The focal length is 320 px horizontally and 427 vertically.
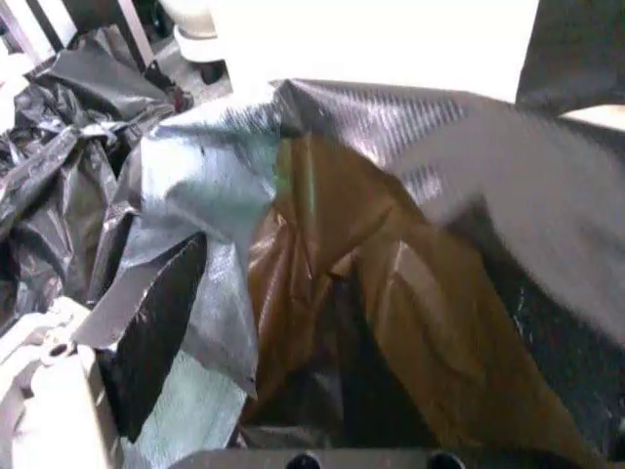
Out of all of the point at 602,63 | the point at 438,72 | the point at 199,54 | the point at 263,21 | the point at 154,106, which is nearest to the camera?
the point at 602,63

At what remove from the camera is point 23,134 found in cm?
71.4

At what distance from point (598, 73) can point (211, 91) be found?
90.2 centimetres

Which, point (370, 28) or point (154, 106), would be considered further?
point (154, 106)

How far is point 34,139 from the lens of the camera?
28.23 inches

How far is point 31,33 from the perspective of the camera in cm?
71.7

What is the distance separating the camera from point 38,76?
660 mm

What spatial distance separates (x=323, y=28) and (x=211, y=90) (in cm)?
63.3

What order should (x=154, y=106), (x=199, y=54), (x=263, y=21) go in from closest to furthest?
(x=263, y=21), (x=154, y=106), (x=199, y=54)

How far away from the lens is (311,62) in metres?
0.461

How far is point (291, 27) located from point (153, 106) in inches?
14.23

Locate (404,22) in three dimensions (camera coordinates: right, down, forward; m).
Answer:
(0.108, -0.180, 0.355)

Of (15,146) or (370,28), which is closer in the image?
(370,28)

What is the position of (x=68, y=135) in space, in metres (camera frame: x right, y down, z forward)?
(-0.429, -0.135, 0.562)

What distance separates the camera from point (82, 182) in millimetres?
566

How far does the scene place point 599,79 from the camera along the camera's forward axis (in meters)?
0.256

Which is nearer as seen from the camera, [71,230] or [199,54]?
[71,230]

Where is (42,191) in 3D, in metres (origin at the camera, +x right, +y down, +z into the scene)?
(-0.469, -0.058, 0.553)

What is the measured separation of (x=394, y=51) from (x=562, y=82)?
0.174 m

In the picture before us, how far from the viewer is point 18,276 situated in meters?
0.521

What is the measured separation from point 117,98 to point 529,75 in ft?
2.338

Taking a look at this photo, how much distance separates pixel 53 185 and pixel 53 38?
14.47 inches

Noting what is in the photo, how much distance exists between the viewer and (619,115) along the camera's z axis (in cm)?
28.0
